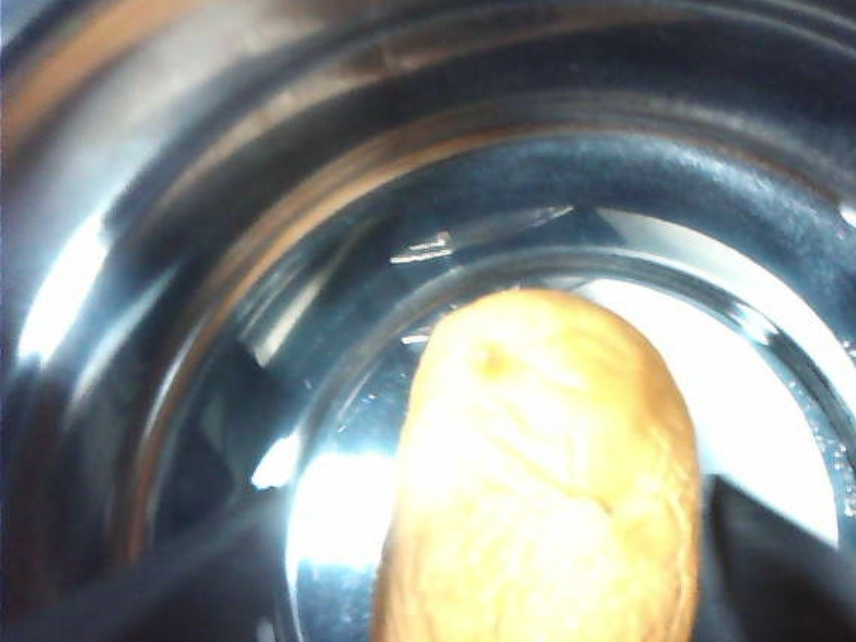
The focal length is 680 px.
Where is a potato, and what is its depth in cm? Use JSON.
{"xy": [537, 577], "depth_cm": 9.0}
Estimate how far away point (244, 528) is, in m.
0.103
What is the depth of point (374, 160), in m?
0.136
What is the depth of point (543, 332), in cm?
10.3
